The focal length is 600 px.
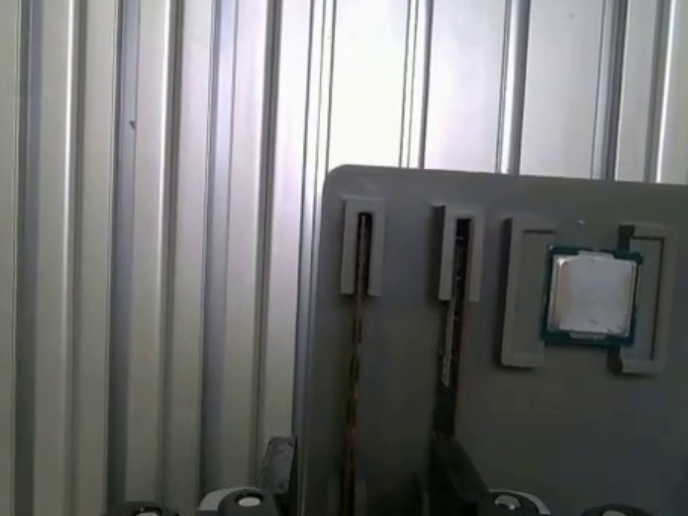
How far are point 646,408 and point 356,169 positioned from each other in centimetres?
14.9

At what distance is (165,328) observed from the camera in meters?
0.245

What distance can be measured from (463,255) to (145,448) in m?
0.153

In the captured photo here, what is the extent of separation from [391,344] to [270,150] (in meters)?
0.092

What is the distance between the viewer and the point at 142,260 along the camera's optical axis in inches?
9.55

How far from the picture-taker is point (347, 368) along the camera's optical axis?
0.238m

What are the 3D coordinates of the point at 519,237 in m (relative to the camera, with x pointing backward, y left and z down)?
(-0.227, -0.066, -0.008)

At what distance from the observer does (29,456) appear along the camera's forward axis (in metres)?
0.245

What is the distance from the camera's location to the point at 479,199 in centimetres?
23.3

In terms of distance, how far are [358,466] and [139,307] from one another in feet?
0.363

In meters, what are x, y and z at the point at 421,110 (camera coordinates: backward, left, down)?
(-0.242, -0.031, -0.059)

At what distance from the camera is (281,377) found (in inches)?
9.65

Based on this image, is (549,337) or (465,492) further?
(549,337)

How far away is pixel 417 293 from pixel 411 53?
3.77 inches

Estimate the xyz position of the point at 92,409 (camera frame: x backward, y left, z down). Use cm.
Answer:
(-24.5, 10.6, 6.4)

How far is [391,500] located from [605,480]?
0.284 ft

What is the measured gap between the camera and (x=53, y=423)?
0.245 meters

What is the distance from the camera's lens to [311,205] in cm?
24.2

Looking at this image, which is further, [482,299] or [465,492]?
[482,299]

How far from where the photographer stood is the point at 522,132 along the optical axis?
0.243 meters
